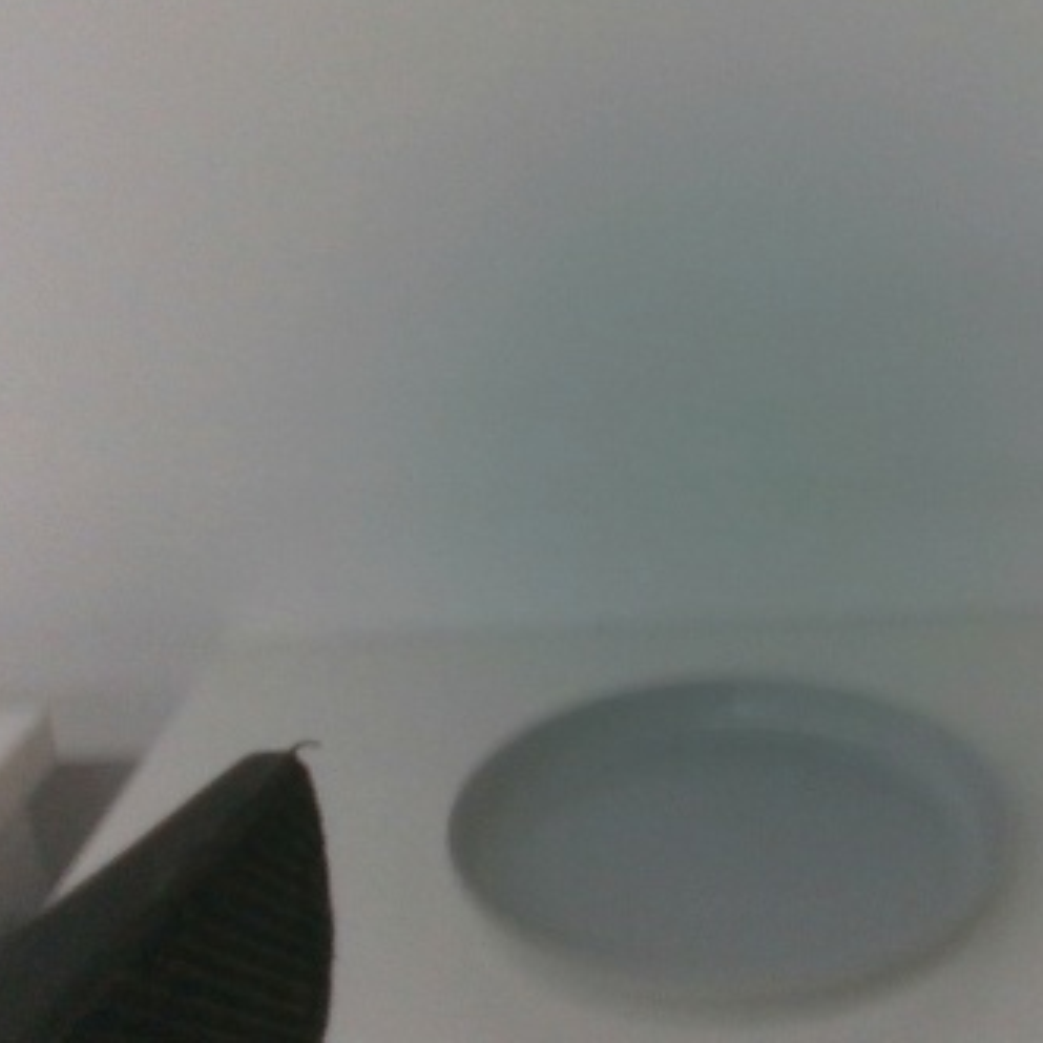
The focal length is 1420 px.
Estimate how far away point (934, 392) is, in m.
0.622
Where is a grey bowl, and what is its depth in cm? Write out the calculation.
Position in the image: (732, 846)
Opposite edges: (449, 842), (1013, 842)
Size in pixels = 1013 - 449 = 564 px
Physical size ≈ 18.7 cm
Depth = focal length × physical size / size in pixels = 1420 × 18.7 / 564 = 47.1 cm
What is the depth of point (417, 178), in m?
0.582
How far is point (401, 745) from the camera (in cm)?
55.8
